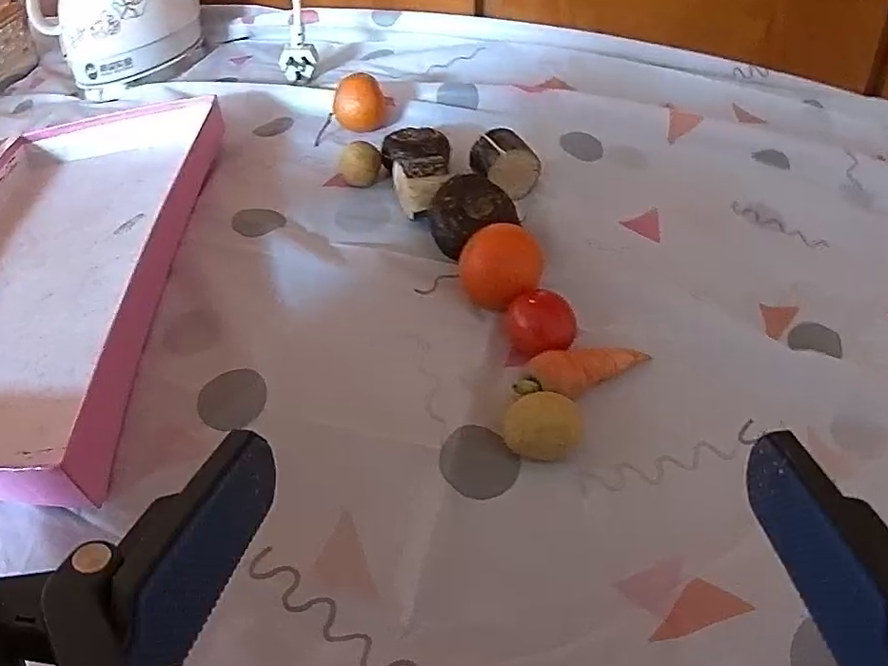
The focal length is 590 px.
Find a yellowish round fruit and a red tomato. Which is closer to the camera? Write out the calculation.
Yellowish round fruit: at (543, 426), depth ≈ 20.3 cm
Red tomato: at (542, 322), depth ≈ 24.2 cm
Compare the depths: 20.3 < 24.2
Answer: yellowish round fruit
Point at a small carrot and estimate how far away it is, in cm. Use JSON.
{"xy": [584, 369], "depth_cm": 23.0}
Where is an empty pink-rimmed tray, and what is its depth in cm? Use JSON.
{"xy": [180, 207], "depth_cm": 28.2}
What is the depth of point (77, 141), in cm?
34.8
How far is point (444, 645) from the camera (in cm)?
15.0
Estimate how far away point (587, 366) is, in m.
0.233
